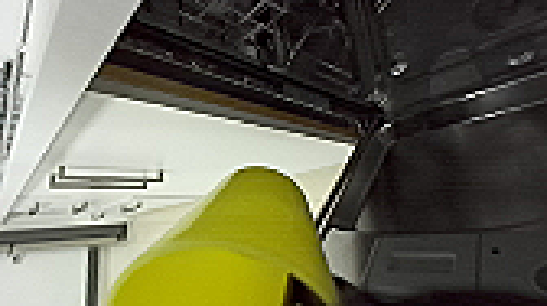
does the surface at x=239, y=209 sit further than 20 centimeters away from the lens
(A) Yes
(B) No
(B)
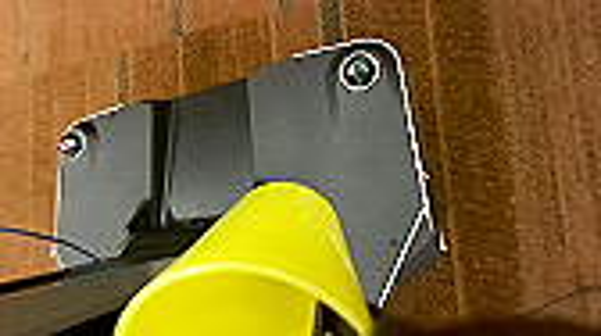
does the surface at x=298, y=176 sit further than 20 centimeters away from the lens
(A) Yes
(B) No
(A)
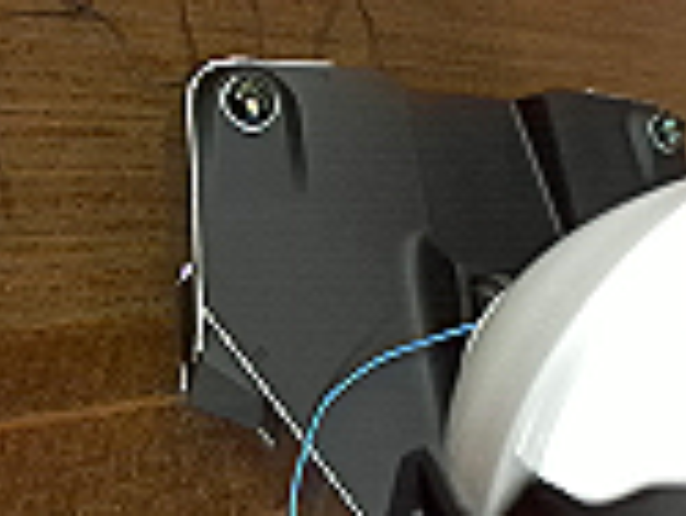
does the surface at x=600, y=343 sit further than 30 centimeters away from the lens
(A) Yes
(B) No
(B)
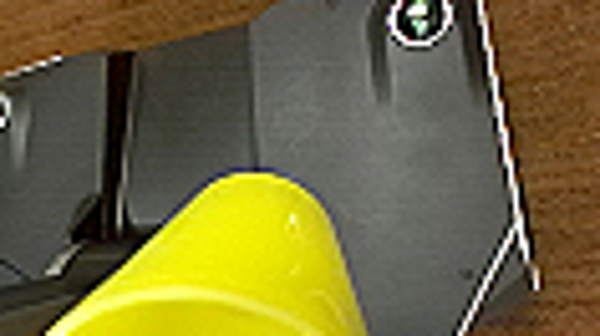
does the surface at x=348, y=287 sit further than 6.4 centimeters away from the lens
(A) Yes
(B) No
(A)
